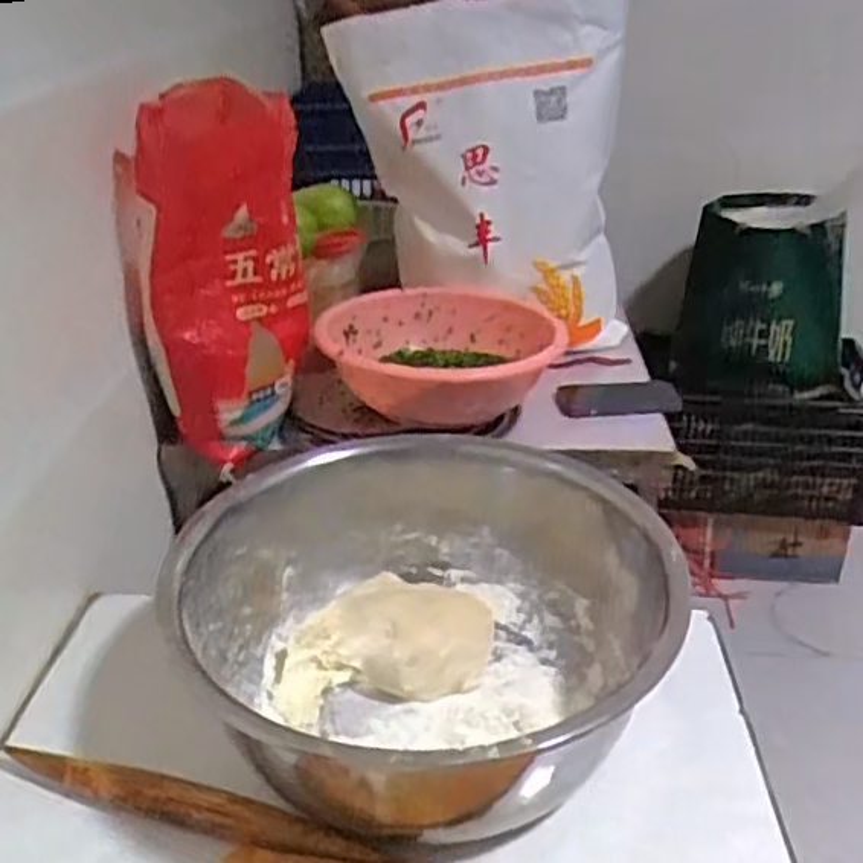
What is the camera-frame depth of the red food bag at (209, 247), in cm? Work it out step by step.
Edges: (207, 78), (234, 467)
True span across the line of sight ≈ 45.2 cm
Span in the image = sqrt((234 - 207)^2 + (467 - 78)^2) = 390 px
Focal length ≈ 920 px
Distance = focal length * true span / span in the image = 920 * 45.2 / 390 = 106.6 cm
